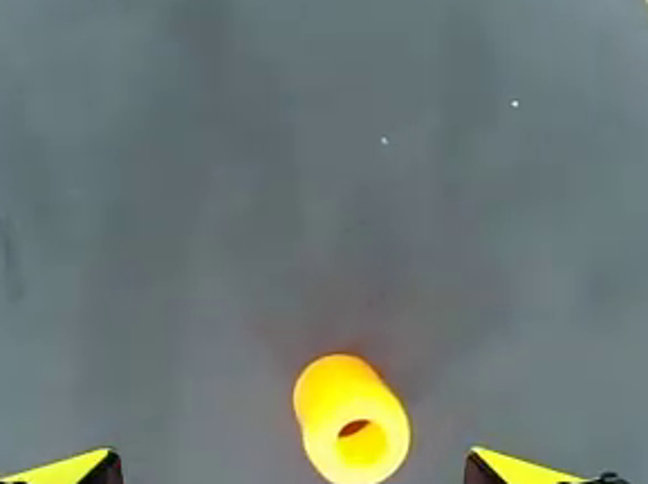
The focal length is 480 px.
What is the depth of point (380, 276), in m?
0.165
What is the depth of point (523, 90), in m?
0.164
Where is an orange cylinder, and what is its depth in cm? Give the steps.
Pixel: (353, 420)
Edge pixels: (308, 451), (389, 390)
Apparent size = sqrt((389 - 308)^2 + (451 - 390)^2) = 101 px
True size ≈ 2.7 cm
Depth = focal length * true size / apparent size = 480 * 2.7 / 101 = 12.8 cm
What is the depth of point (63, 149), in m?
0.159
